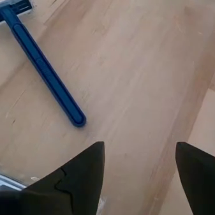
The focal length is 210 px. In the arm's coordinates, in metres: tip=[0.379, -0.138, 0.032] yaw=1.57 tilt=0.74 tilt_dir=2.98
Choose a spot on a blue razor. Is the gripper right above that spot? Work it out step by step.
Blue razor: at (35, 60)
Where the gripper would land: (130, 163)
Gap right in the picture ≈ -0.069 m
Gap up in the picture ≈ 0.067 m
Picture right, in the arm's axes = (cos(yaw), sin(yaw)) = (cos(1.57), sin(1.57)) = (0.001, 1.000)
Picture up, in the arm's axes = (-sin(yaw), cos(yaw)) = (-1.000, 0.001)
Move = gap right * picture right + gap up * picture up = -0.069 * (0.001, 1.000) + 0.067 * (-1.000, 0.001) = (-0.067, -0.069) m
Target = tip + move = (0.379, -0.138) + (-0.067, -0.069) = (0.312, -0.207) m
Distance to move = sqrt((-0.067)^2 + (-0.069)^2) = 0.096 m
Lined up (within 0.02 m)? 0.096 >= 0.02, so no
